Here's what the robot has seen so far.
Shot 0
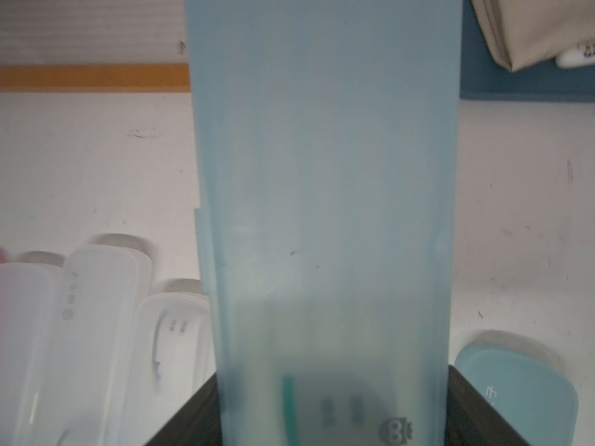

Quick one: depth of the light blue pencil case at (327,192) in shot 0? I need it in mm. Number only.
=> 73
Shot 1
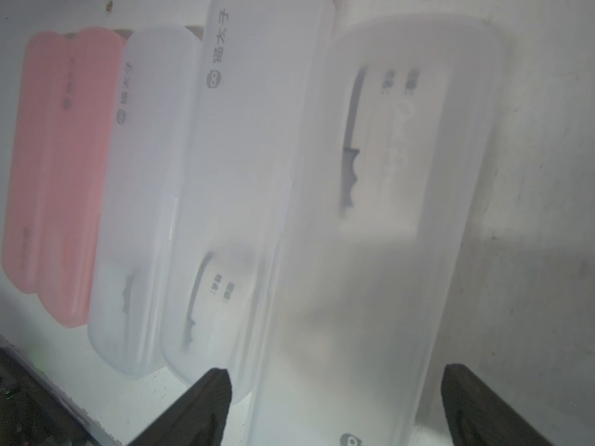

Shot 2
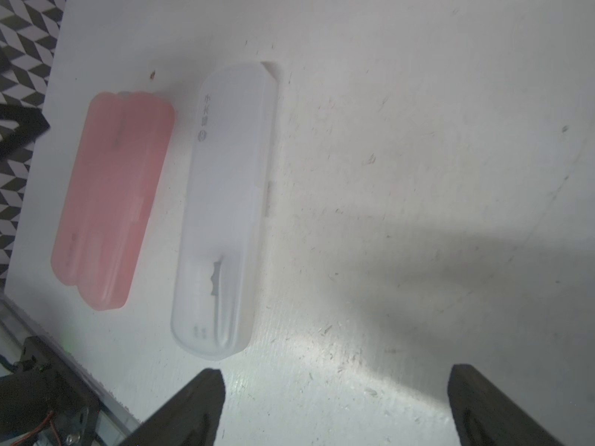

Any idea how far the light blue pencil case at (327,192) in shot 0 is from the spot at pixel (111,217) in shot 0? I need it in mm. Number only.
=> 248
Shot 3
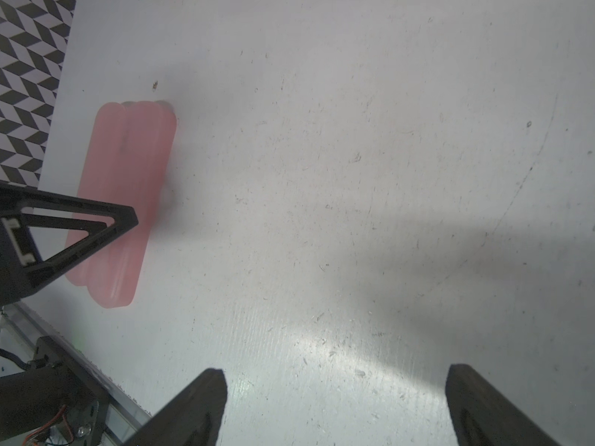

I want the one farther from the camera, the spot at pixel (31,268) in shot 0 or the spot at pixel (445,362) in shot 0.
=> spot at pixel (31,268) in shot 0
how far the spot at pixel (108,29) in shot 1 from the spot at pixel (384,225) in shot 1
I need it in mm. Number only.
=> 248
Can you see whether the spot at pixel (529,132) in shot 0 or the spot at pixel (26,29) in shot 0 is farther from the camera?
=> spot at pixel (26,29) in shot 0
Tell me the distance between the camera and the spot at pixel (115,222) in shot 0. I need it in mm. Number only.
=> 241
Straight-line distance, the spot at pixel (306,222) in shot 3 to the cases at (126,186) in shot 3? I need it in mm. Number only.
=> 219
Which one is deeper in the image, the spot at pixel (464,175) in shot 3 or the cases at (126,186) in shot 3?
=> cases at (126,186) in shot 3
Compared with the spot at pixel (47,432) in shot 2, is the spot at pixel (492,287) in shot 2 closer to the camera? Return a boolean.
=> true
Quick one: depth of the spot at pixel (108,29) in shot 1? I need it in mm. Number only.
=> 203
